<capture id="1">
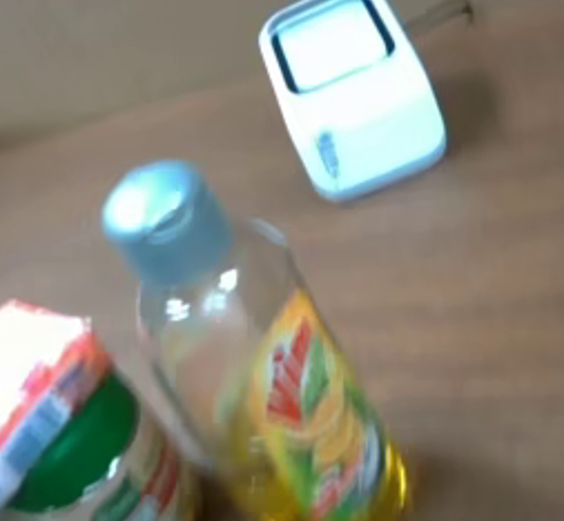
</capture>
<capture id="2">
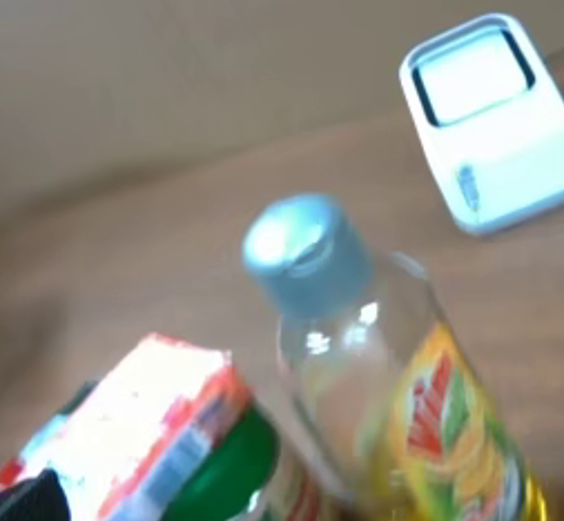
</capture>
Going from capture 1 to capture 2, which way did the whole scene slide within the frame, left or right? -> Right
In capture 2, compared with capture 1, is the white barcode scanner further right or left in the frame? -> Right
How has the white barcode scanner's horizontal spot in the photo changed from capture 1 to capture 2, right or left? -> Right
